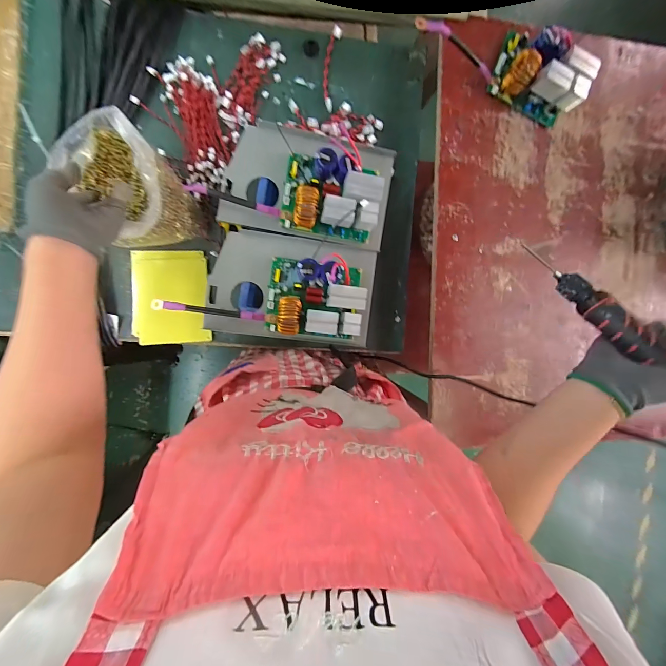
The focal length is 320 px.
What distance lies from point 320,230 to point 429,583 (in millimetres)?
472

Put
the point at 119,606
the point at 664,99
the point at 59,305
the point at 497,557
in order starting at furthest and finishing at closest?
the point at 664,99 > the point at 59,305 > the point at 497,557 > the point at 119,606

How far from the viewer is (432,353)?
1.977 feet

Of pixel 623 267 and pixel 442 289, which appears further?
pixel 623 267

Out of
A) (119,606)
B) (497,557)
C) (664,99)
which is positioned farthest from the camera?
(664,99)

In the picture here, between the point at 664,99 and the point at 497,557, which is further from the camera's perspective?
the point at 664,99

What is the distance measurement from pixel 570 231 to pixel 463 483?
0.611 metres

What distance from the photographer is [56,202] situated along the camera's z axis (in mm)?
325

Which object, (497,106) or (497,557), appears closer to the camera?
(497,557)

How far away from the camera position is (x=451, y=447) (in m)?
0.288

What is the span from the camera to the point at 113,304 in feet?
1.834

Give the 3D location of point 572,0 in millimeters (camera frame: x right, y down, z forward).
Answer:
(1203, -1674, 1590)

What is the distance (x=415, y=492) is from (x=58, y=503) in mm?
275

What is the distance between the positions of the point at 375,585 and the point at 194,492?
117 millimetres

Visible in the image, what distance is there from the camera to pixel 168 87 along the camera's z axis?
0.542 meters

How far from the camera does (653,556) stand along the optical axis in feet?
5.778

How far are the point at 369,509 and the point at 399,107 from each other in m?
0.700

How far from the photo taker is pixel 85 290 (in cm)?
32.7

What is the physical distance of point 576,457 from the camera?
35.6 centimetres

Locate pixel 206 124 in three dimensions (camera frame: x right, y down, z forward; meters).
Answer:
(-0.225, -0.370, 0.554)

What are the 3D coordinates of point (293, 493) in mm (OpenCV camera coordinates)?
(-25, 102, 203)

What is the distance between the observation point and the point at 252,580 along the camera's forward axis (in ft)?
0.536

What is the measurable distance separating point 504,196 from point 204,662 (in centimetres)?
71.9
